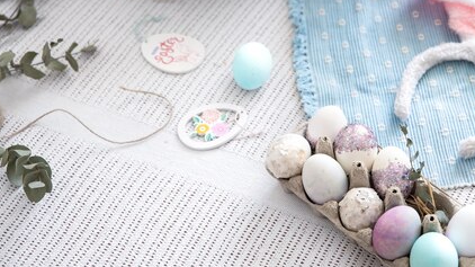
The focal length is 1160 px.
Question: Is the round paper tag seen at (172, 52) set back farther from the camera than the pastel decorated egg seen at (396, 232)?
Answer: Yes.

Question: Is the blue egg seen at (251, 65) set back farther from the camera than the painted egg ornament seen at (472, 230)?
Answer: Yes.

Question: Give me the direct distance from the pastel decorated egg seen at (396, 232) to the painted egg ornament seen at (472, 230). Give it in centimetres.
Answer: It comes to 7.1 cm.

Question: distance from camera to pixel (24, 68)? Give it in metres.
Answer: 1.300 m from the camera.

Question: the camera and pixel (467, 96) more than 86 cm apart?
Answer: Yes.

